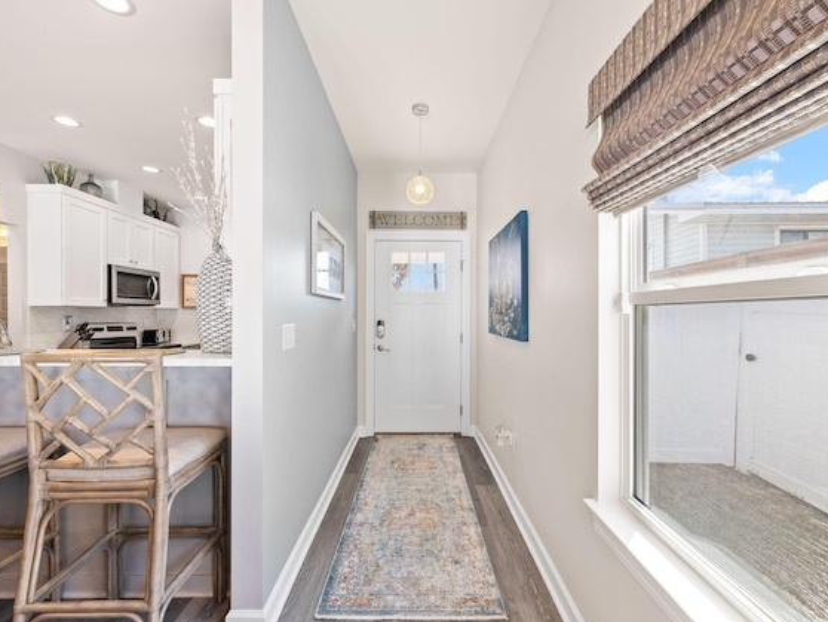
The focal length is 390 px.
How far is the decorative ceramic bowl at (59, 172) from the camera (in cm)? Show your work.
Edges: (42, 167), (77, 172)
Actual size ≈ 31.2 cm
Apparent size = √((77 - 42)² + (172 - 167)²) = 35 px
Distance = focal length · actual size / apparent size = 390 · 31.2 / 35 = 347.7 cm
